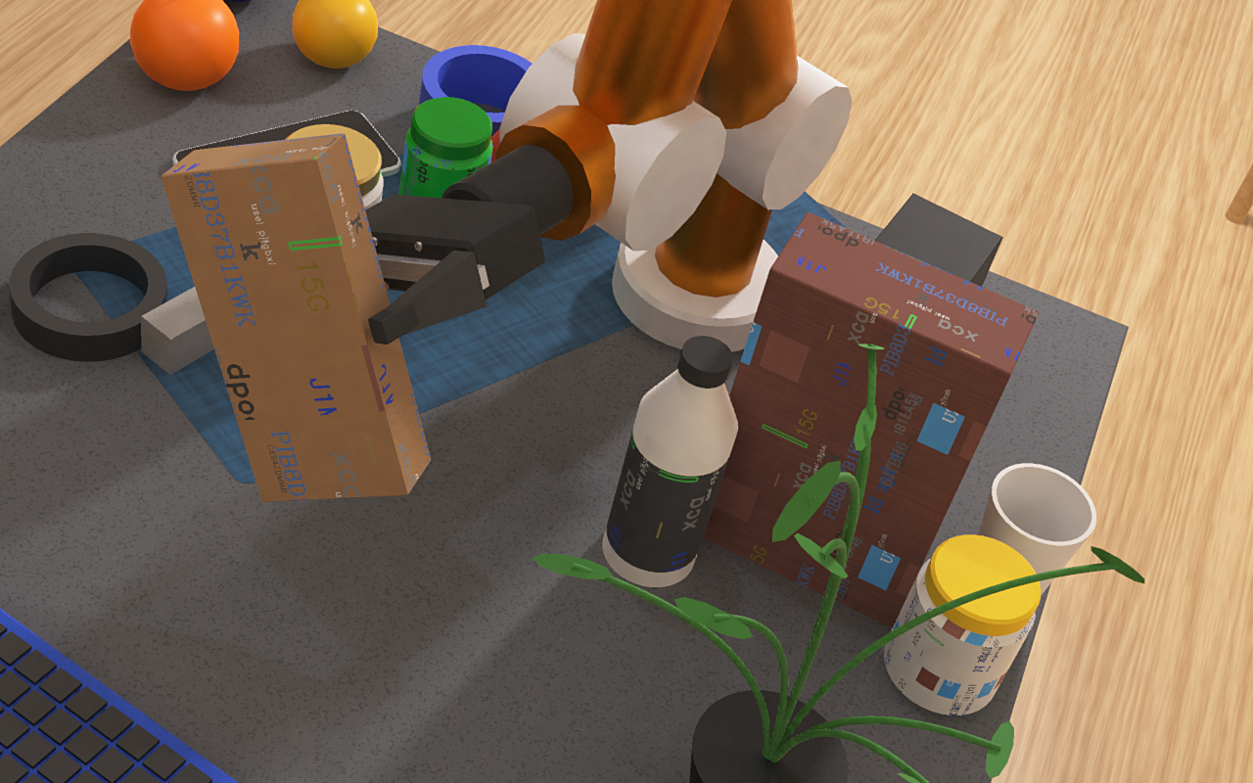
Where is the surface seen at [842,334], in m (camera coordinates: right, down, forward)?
(0.122, -0.032, 1.027)

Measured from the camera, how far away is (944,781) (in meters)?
1.079

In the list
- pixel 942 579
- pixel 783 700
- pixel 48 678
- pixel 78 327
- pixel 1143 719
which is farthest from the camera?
pixel 1143 719

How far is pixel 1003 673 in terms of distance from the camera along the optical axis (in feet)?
3.594

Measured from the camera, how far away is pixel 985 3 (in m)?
2.970

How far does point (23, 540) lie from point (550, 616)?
318mm

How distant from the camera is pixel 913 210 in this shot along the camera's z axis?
1350 mm

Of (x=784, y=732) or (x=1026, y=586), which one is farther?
(x=1026, y=586)

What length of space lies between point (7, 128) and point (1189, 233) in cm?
163.7

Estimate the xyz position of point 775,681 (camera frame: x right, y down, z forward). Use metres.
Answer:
(0.091, 0.177, 1.108)

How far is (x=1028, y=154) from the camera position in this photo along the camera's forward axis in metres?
2.688

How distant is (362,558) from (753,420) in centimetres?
25.5

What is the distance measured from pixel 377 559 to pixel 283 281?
0.870ft

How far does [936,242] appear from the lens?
132.9cm

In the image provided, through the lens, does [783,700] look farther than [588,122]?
No

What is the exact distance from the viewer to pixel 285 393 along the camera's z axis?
36.90 inches

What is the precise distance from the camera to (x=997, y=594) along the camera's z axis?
3.484 ft
